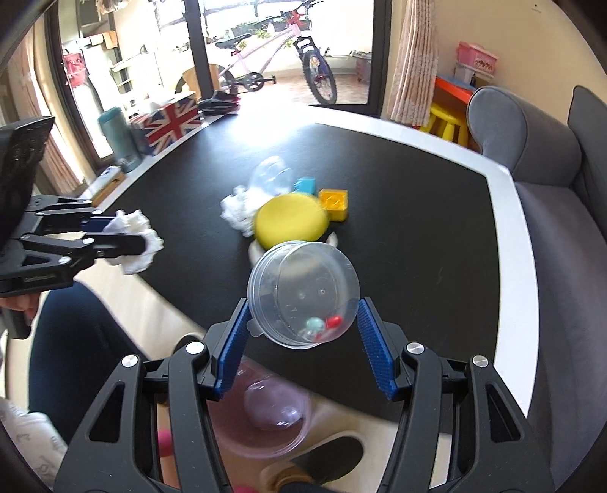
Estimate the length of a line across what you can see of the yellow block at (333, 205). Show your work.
True size ≈ 3.9 cm
Opposite edges: (333, 189), (333, 221)
Size in the image = 221 - 189 = 32 px
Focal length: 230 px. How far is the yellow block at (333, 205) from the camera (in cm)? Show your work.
Distance from the camera = focal length · true size / size in the image = 230 · 3.9 / 32 = 28.0 cm
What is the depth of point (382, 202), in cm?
29.8
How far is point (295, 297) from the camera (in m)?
0.10
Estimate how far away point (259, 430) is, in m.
0.44
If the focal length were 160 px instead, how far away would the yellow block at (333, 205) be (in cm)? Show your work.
Distance from the camera = focal length · true size / size in the image = 160 · 3.9 / 32 = 19.5 cm
